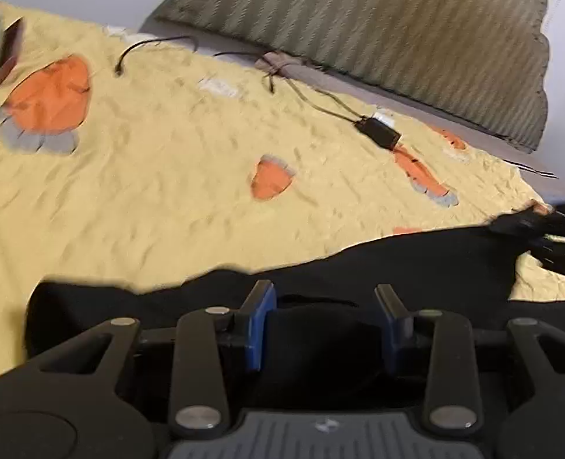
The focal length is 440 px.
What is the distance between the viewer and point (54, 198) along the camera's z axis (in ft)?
0.970

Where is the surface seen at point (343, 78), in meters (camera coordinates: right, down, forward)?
(0.195, -0.487, 1.350)

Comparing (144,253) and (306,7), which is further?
(306,7)

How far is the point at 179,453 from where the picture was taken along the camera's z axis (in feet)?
0.185

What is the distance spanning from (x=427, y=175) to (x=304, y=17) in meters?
0.671

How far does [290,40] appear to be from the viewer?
1168 millimetres

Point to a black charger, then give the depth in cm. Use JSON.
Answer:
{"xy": [377, 129], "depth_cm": 78.2}

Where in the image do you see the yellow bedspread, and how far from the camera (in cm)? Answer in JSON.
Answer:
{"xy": [134, 180], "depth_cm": 36.2}

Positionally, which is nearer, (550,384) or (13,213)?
(550,384)

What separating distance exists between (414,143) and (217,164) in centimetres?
54.8

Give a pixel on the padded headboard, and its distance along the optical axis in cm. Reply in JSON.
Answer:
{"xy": [396, 11], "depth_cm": 124.4}

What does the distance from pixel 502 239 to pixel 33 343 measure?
36.3 cm

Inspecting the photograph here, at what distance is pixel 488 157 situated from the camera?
1138 mm

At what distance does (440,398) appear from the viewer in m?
0.066

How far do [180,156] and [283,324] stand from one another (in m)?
0.323

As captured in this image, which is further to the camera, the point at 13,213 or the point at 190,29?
the point at 190,29

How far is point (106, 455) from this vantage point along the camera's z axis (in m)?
0.054

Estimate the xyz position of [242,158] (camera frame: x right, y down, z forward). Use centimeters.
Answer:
(-4.6, -8.0, 48.9)

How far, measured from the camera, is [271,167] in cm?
49.9

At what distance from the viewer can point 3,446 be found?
0.051 meters
